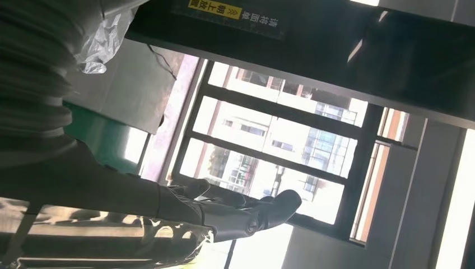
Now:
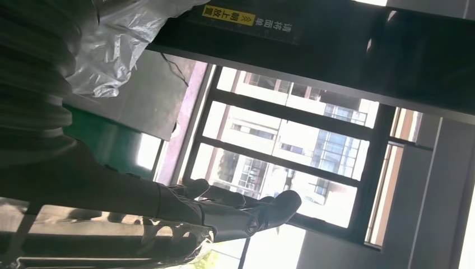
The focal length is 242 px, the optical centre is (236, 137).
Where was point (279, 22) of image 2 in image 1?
[265, 17]
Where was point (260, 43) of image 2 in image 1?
[246, 38]
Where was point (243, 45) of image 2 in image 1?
[228, 38]
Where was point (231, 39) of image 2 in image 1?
[217, 32]
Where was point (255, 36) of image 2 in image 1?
[241, 30]
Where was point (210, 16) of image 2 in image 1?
[196, 8]
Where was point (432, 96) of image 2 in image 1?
[412, 95]
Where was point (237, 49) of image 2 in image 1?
[222, 43]
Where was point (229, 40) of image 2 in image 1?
[214, 33]
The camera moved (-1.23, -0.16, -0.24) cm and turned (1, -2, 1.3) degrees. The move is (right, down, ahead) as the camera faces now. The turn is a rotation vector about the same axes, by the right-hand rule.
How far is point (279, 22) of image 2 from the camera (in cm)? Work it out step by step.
Match in image 1: (265, 17)
Lens distortion: small
With the camera's turn undone = (265, 17) rotated by (-1, 2, -1.3) degrees = (271, 21)
Shift in x = 271 - 279 = -8 px, too small to triangulate
Depth by eye ≈ 36.5 cm
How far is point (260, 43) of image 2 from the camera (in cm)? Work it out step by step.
Match in image 1: (246, 38)
Lens distortion: small
With the camera's turn undone = (246, 38) rotated by (-1, 2, -1.3) degrees = (252, 42)
Shift in x = 252 - 260 = -8 px, too small to triangulate
Depth by eye ≈ 36.6 cm
